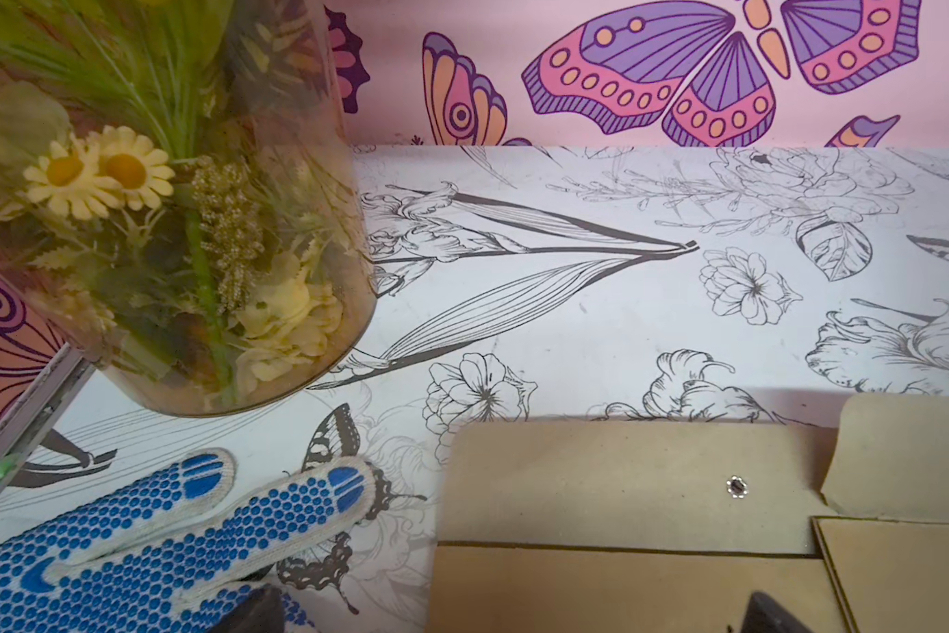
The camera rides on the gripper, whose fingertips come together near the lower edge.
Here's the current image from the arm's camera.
the blue-dotted glove position wrt fingertips (mm; use signs: + is right and down and forward): [-160, +63, +41]
